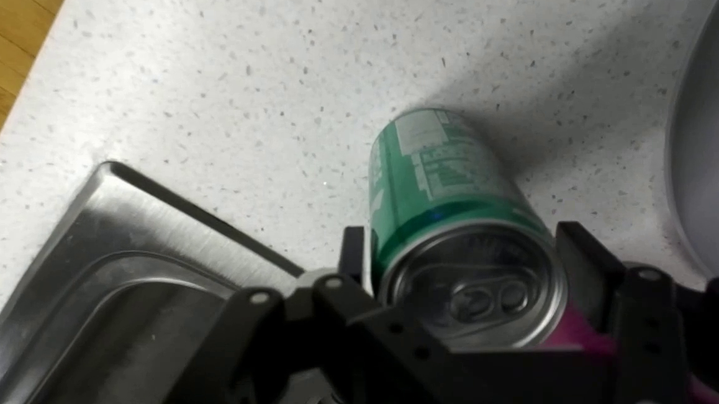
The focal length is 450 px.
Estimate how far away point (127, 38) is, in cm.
19.3
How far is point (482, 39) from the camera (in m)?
0.20
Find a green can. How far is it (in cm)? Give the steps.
Location: (465, 265)
Edges: (371, 230), (545, 226)
Size in the image = √((545 - 371)² + (230 - 226)²) = 174 px
Physical size ≈ 5.4 cm
Distance = focal length · physical size / size in the image = 450 · 5.4 / 174 = 14.0 cm
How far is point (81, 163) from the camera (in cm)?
21.9
